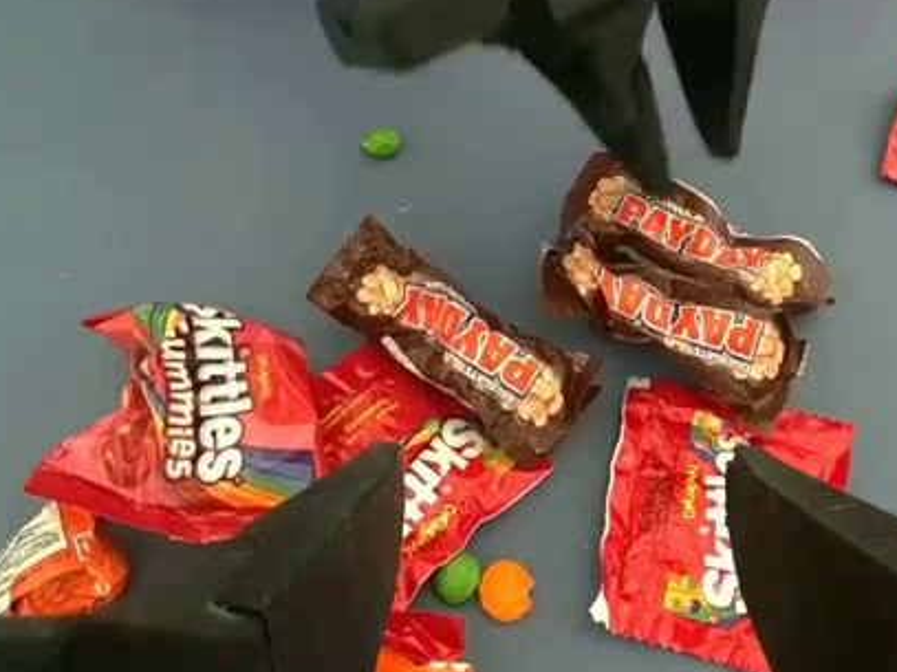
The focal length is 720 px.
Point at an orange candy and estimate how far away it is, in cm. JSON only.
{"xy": [508, 580], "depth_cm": 20.0}
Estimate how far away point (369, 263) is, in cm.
23.0
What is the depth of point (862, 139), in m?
0.309
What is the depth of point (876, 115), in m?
0.318
